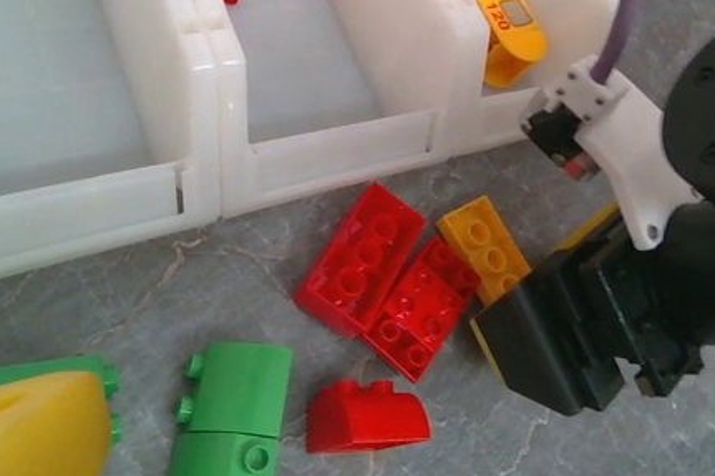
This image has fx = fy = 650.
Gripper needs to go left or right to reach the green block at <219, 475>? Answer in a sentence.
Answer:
The side of the gripper that the green block at <219, 475> is on is the left.
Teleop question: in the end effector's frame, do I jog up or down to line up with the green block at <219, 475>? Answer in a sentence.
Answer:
For pointing at the green block at <219, 475>, the required vertical shift in the end effector's frame is down.
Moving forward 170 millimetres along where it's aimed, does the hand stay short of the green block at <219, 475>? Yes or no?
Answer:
no
